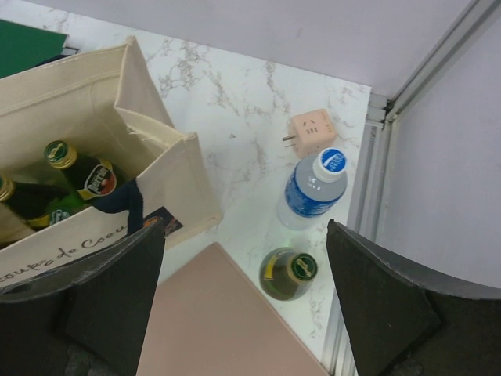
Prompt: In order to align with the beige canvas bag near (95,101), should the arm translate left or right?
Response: left

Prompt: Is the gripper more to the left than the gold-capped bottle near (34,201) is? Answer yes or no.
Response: no

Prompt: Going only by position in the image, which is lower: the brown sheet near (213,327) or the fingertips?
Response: the brown sheet near (213,327)

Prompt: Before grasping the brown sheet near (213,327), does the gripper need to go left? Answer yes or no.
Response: yes

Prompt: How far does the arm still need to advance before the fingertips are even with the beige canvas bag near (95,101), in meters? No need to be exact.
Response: approx. 0.19 meters

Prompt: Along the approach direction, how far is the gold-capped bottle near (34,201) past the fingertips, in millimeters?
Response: approx. 136 millimeters

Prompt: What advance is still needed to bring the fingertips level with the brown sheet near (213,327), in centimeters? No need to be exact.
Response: approx. 5 centimeters

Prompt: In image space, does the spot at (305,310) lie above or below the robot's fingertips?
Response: below

